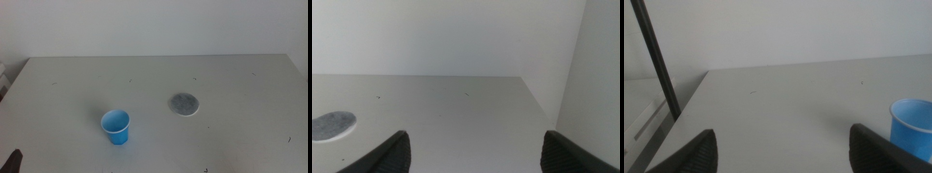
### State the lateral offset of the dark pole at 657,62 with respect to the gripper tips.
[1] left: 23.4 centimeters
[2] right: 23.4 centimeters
1

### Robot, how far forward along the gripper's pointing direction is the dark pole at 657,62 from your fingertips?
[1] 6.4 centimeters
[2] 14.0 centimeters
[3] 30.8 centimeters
3

